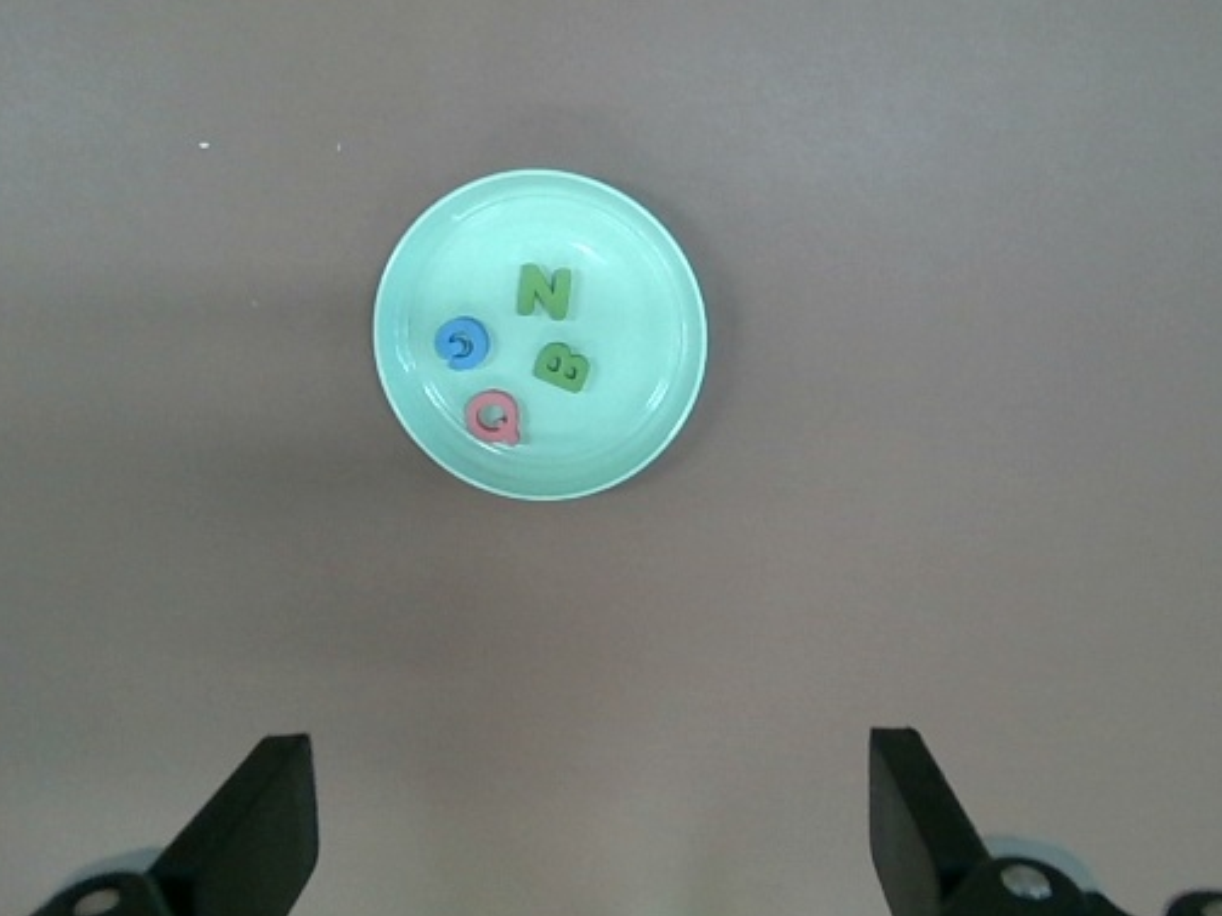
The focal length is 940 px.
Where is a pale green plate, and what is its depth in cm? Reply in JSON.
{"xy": [591, 377], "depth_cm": 58.4}
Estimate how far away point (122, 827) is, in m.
0.666
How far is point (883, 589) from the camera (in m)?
0.611
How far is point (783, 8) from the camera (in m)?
0.536
